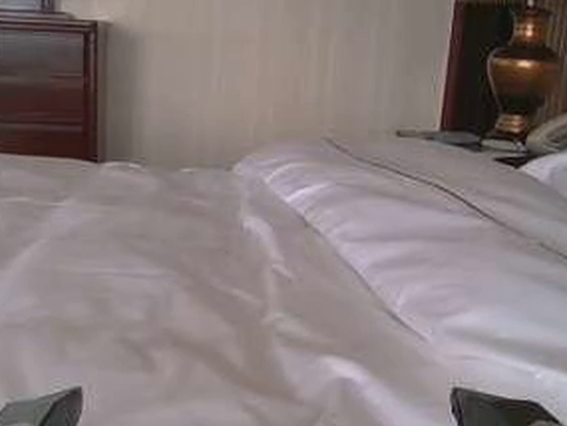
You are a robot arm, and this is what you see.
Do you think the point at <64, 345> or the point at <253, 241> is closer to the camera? the point at <64, 345>
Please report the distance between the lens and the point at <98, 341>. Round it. about 69 centimetres
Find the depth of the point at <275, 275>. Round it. about 91 centimetres
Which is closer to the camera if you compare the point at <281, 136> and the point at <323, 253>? the point at <323, 253>
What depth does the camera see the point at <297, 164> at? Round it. about 141 centimetres
